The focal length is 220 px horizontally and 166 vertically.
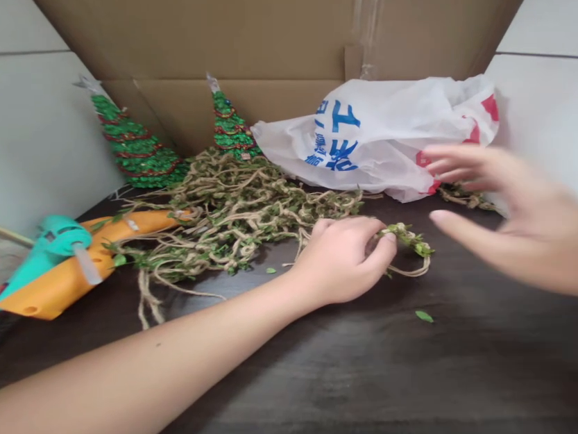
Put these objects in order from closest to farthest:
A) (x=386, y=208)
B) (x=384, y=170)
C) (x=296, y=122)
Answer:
1. (x=296, y=122)
2. (x=384, y=170)
3. (x=386, y=208)

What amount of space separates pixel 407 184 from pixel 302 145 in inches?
6.32

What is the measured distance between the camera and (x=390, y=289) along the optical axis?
8.70 inches

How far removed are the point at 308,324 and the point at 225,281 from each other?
111 millimetres

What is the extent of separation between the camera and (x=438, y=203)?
1.053 ft

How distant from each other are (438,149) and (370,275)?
5.53 inches

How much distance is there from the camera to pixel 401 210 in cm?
32.4

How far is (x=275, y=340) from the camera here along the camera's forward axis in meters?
0.205

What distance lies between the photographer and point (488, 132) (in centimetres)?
22.3

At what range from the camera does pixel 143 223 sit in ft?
1.047

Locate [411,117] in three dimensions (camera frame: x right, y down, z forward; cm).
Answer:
(12.1, -12.9, 19.4)

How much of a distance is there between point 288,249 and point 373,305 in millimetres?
129

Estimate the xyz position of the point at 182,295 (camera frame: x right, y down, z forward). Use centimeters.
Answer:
(-10.7, 10.7, 26.0)

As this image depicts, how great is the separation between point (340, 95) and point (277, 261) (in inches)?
10.12

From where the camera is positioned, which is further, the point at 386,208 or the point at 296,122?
the point at 386,208

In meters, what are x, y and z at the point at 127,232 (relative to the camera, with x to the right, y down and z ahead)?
(-0.193, 0.025, 0.317)

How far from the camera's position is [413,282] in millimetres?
223

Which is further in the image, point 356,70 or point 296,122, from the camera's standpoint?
point 356,70

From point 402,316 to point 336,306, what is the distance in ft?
0.212

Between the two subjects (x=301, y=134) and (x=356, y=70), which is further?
(x=356, y=70)

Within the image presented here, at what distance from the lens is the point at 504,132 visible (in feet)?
0.801

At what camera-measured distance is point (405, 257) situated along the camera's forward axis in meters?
0.249

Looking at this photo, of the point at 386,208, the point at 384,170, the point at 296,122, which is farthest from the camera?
the point at 386,208
